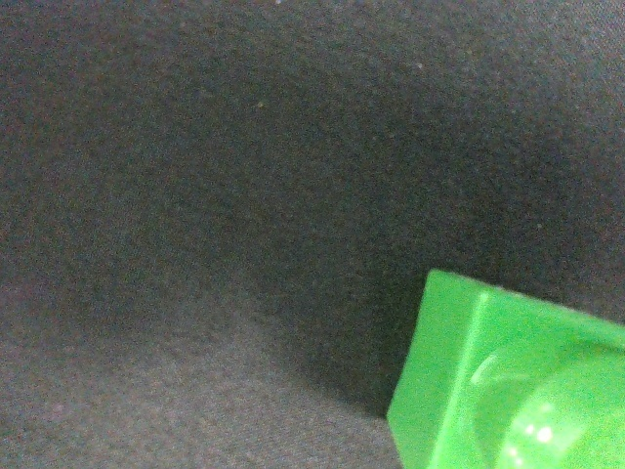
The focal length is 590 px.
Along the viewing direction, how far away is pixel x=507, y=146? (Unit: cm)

11.6 cm

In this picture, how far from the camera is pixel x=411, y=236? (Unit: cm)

11.6 cm

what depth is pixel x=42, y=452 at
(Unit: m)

0.118 m

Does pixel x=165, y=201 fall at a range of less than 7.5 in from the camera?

yes

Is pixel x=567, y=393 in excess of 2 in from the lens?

yes

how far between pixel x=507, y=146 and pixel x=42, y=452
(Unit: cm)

10.9 cm

